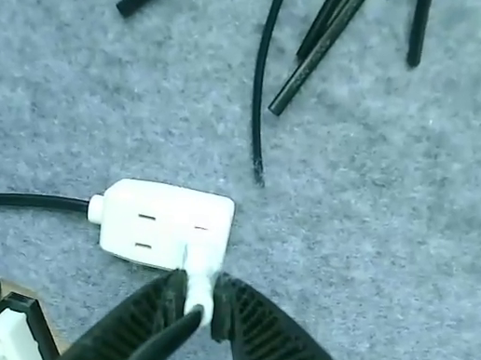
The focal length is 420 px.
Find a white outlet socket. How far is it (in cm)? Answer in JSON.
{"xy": [167, 225], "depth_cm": 16.1}
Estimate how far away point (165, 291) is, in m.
0.11
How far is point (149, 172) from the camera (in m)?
0.17
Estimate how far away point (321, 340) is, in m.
0.19
